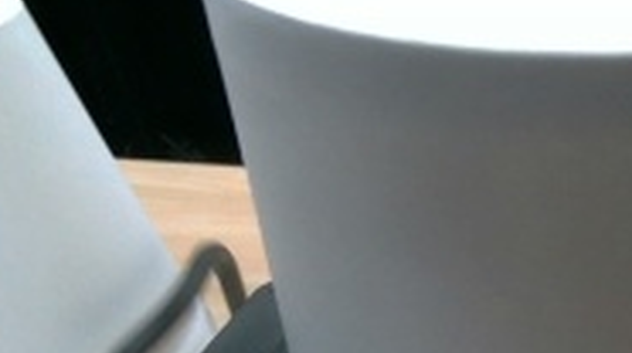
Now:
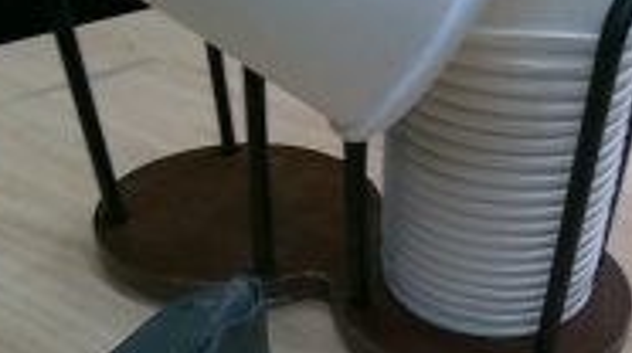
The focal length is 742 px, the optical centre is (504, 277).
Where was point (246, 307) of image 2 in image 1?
on the gripper
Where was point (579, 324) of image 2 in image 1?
out of view
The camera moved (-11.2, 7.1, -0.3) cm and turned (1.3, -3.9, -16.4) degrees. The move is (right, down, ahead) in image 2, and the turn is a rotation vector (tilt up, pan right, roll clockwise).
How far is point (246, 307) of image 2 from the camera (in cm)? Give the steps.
Match in image 1: it moves with the camera, so can't triangulate
Depth by eye ≈ 8.8 cm
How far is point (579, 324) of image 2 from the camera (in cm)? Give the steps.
Match in image 1: out of view, so can't triangulate
Depth by eye ≈ 24.9 cm
